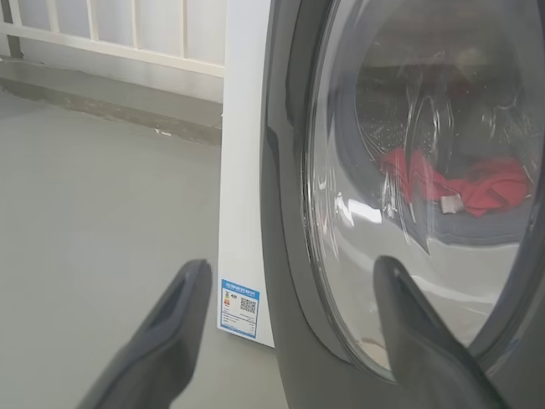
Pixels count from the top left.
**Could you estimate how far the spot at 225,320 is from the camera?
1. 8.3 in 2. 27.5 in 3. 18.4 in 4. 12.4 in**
2. 27.5 in

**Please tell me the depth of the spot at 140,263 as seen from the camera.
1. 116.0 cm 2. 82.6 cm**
2. 82.6 cm

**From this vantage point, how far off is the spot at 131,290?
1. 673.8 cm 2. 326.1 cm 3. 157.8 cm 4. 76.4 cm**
4. 76.4 cm

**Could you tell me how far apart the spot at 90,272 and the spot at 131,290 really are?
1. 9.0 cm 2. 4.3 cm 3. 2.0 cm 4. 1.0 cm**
1. 9.0 cm

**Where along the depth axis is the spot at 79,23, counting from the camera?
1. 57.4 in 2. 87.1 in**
1. 57.4 in

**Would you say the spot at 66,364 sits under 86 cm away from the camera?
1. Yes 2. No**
1. Yes

